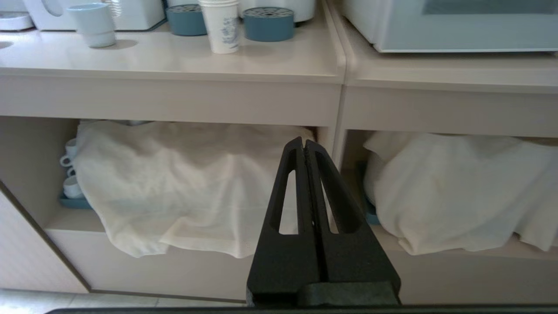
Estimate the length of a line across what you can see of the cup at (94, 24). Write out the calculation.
True size ≈ 7.1 cm
Endpoints: (76, 29), (112, 20)
Apparent size = √((112 - 76)² + (29 - 20)²) = 37 px
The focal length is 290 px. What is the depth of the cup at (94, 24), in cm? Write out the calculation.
Distance from the camera = focal length · true size / apparent size = 290 · 7.1 / 37 = 55.6 cm
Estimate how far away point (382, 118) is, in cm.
52.8
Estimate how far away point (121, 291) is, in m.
1.051
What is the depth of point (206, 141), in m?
0.827
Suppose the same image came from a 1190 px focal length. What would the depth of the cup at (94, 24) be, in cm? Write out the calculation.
Distance from the camera = focal length · true size / apparent size = 1190 · 7.1 / 37 = 228.4 cm
